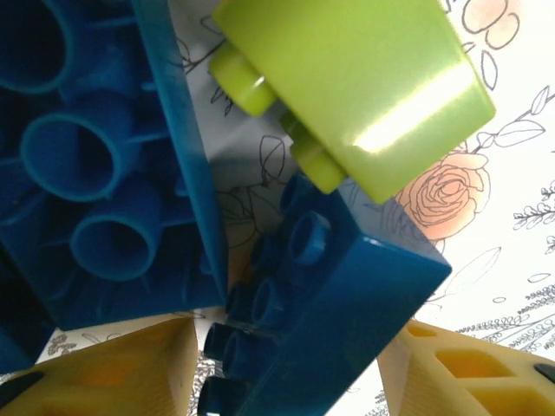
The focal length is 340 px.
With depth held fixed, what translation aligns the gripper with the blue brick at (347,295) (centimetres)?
The gripper is lined up with the blue brick at (347,295) once it moves 0.9 cm right and 3.6 cm up.
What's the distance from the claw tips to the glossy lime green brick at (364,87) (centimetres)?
The distance from the fingertips to the glossy lime green brick at (364,87) is 7.4 cm.
